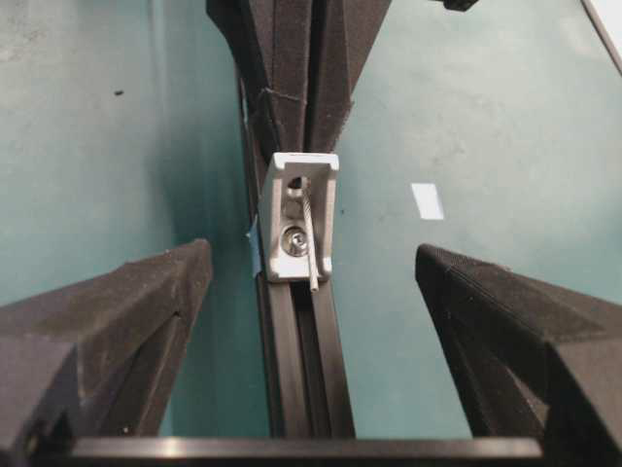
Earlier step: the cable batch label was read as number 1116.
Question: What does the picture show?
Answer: A metal bracket with a thin cable hanging from it sits on a dark rail over a pale green surface, with dark gripper fingers around it.

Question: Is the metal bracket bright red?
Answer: No, the bracket is silver.

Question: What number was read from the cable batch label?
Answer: The cable batch label was read as number 1116.

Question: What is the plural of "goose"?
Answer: The plural of "goose" is "geese".

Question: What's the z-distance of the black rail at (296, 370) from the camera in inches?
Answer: 6.7 inches

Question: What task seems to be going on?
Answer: Handling a cable at a bracket

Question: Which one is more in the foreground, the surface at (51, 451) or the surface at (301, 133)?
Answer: The surface at (51, 451)

